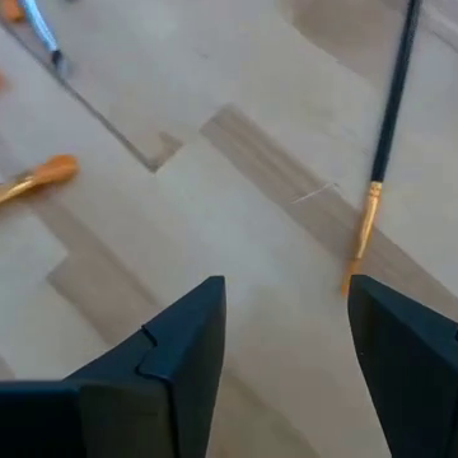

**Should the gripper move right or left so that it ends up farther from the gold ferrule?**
right

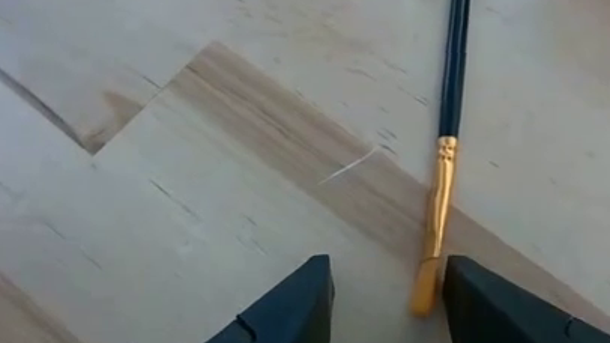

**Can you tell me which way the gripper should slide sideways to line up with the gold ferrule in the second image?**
right

